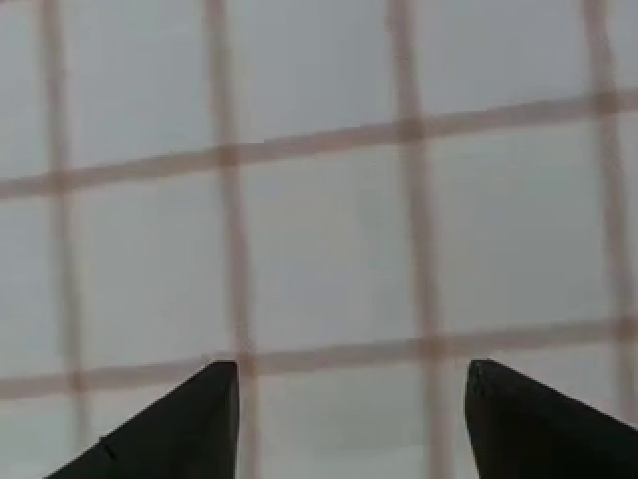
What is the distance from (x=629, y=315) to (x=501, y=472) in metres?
0.117

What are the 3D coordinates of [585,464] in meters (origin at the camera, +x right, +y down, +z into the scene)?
(0.030, 0.025, 0.071)

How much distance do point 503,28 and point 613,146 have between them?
0.048 metres

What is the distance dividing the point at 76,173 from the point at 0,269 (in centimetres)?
4.1

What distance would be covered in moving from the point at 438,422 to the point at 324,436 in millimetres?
35

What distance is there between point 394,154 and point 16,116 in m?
0.125

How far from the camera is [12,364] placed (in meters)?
0.209

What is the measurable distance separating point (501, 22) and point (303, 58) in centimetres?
6.1

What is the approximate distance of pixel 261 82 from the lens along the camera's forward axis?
0.206 metres

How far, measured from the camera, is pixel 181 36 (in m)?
0.210

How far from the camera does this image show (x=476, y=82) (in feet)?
0.651

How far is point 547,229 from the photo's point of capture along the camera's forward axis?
19.3 centimetres

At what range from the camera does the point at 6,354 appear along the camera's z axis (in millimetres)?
210

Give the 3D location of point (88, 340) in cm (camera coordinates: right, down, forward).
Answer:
(-7.6, 3.3, 20.7)

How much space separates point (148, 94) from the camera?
0.210 m

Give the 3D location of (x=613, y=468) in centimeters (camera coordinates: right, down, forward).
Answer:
(3.1, 2.4, 6.8)

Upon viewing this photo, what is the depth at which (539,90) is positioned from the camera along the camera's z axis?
19.6cm

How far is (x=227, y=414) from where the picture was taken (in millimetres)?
88
